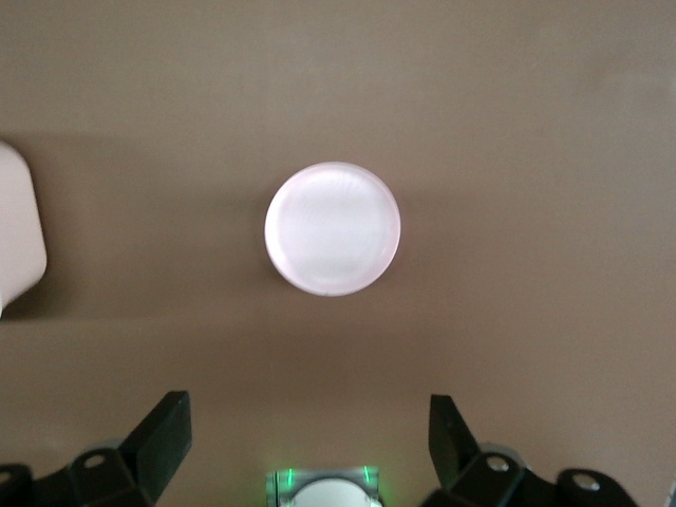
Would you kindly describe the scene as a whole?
A round, whitish object rests near the centre of a plain brownish surface, and part of another pale object with rounded corners is visible at the left edge. Two black gripper fingers extend into view from the bottom, with a pale rounded part and small green lights between them.
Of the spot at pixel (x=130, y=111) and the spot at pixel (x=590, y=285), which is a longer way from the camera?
The spot at pixel (x=590, y=285).
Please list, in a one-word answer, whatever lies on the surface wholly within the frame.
Disc
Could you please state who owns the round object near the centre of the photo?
The owner of the round object cannot be determined from the photo.
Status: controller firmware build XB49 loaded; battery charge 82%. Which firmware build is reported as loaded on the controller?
Build XB49.
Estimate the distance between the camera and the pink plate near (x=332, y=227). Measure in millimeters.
576mm.
